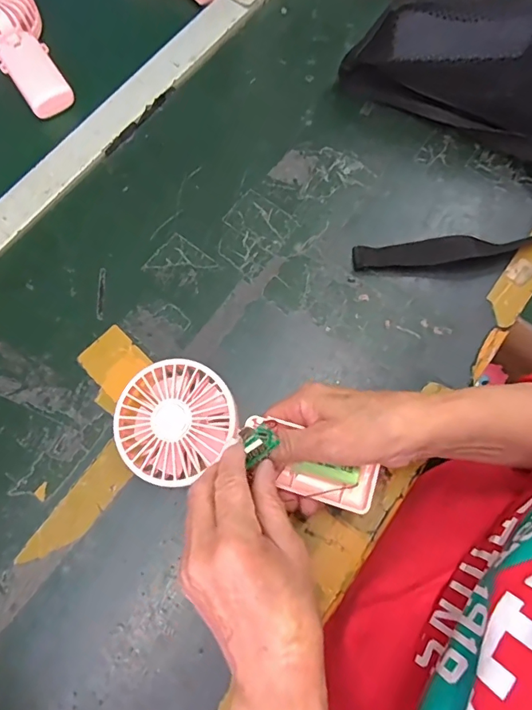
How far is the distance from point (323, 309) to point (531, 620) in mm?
254

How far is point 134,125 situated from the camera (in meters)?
0.447

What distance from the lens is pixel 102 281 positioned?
0.398 m

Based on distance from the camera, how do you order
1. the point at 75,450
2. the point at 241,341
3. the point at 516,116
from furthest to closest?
the point at 516,116
the point at 241,341
the point at 75,450

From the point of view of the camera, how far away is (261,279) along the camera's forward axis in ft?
1.338

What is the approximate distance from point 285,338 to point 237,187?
161 mm

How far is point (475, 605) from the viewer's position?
0.845 ft

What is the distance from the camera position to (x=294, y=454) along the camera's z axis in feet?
1.009

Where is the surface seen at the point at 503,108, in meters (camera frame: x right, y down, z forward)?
(0.209, -0.221, 0.436)

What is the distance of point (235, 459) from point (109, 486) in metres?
0.125

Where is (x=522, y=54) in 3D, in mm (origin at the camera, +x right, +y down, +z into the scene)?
(211, -252, 410)

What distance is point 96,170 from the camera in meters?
0.434

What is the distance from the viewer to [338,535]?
341 mm

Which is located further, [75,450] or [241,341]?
[241,341]

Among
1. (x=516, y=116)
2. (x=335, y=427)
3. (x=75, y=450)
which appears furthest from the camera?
(x=516, y=116)

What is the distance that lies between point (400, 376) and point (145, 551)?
0.241 metres

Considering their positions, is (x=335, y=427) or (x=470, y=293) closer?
(x=335, y=427)

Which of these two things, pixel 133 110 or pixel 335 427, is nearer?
pixel 335 427

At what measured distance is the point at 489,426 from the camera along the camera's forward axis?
297 mm

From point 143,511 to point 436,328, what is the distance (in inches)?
11.02

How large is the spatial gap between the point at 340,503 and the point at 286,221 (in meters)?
0.253

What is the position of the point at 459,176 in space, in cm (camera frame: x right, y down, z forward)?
(17.8, -16.7, 45.2)

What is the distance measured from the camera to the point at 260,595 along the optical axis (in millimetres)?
232
